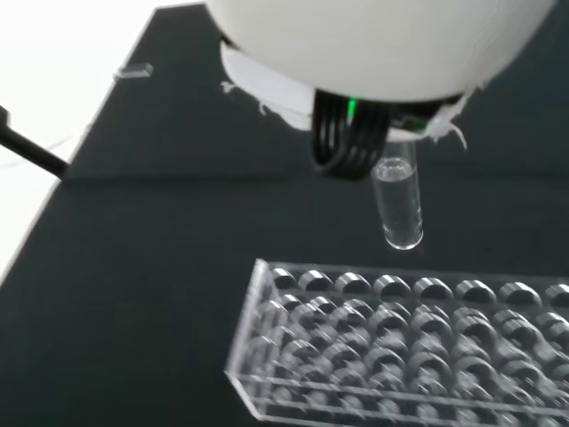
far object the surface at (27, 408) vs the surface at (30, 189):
the surface at (30, 189)
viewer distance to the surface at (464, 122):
50.4 cm
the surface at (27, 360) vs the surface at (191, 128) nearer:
the surface at (27, 360)
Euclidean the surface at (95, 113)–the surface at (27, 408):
33.9 cm
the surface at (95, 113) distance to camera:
61.9 cm
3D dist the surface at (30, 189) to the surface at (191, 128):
20.7 cm
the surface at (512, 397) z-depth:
34.2 cm
